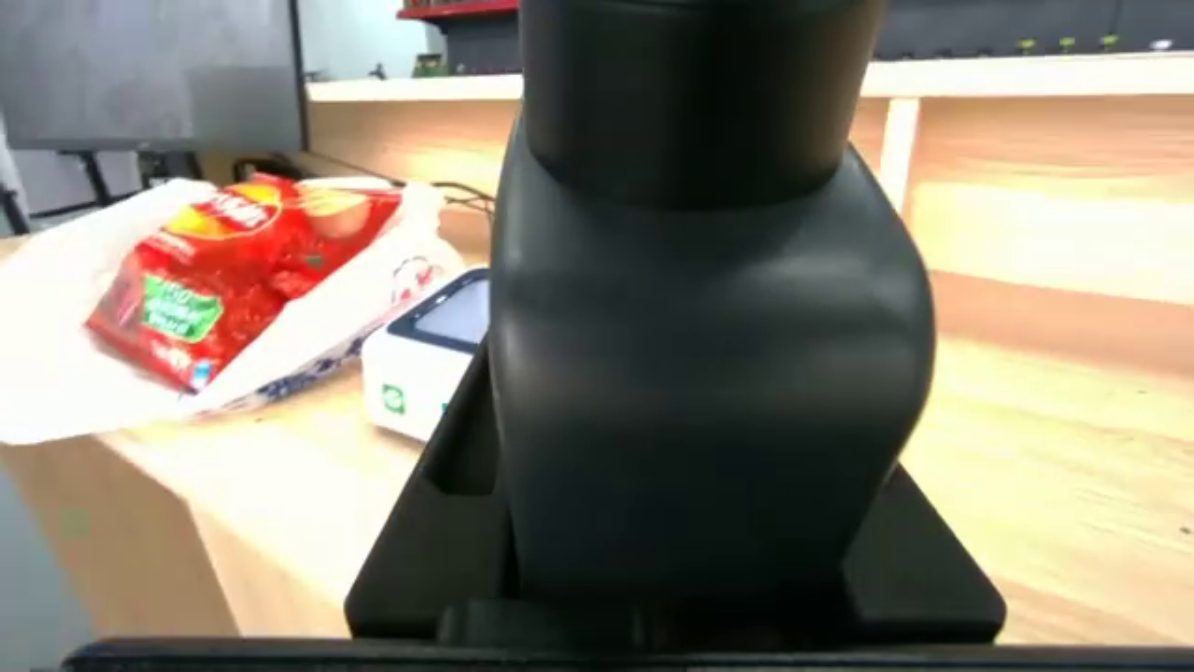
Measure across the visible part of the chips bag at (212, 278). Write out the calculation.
Physical size: about 17.1 cm
Edges: (124, 356), (318, 187)
Size in pixels = sqrt((318 - 124)^2 + (356 - 187)^2) = 257 px
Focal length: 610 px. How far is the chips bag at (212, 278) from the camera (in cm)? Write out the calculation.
Distance = focal length * physical size / size in pixels = 610 * 17.1 / 257 = 40.6 cm
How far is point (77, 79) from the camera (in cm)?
77.5
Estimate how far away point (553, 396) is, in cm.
5.1
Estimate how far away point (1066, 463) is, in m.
0.281
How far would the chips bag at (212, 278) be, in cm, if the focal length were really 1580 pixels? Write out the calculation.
Distance = focal length * physical size / size in pixels = 1580 * 17.1 / 257 = 105.1 cm
